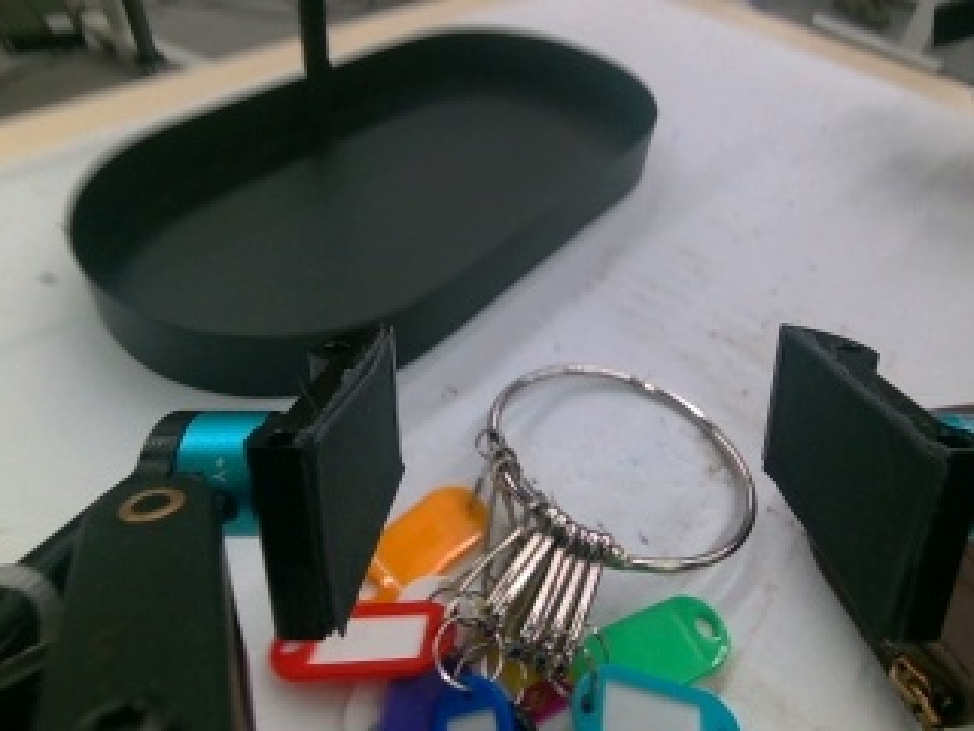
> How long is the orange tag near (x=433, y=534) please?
It's about 3.8 cm long.
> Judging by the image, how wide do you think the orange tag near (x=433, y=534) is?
It's about 2.1 cm across.
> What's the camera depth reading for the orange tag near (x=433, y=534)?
The depth is 19.8 cm.
